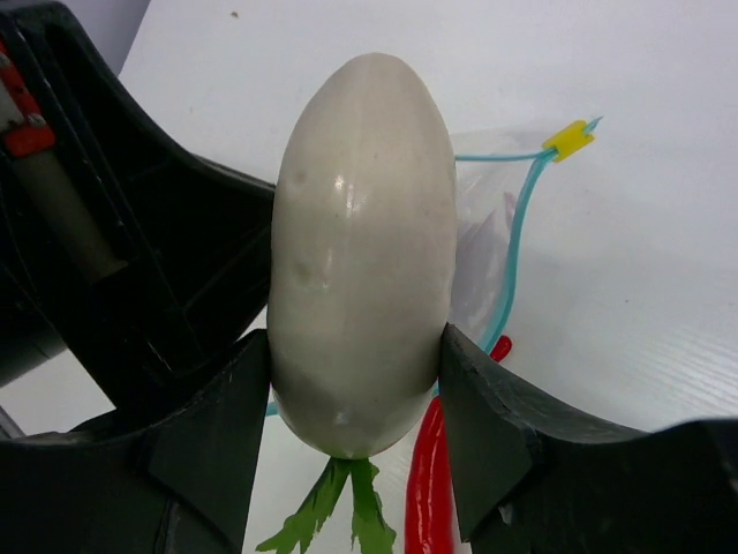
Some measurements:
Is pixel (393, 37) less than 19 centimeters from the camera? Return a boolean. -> False
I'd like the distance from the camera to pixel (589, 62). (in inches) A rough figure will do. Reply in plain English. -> The z-distance from the camera to pixel (589, 62) is 12 inches.
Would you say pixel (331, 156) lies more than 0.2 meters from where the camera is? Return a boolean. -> False
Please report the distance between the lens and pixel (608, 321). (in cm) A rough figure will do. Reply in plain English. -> The distance between the lens and pixel (608, 321) is 27 centimeters.
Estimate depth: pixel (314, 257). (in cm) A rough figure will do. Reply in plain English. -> Pixel (314, 257) is at a depth of 13 centimeters.
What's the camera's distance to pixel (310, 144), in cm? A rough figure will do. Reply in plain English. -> The distance between the lens and pixel (310, 144) is 13 centimeters.
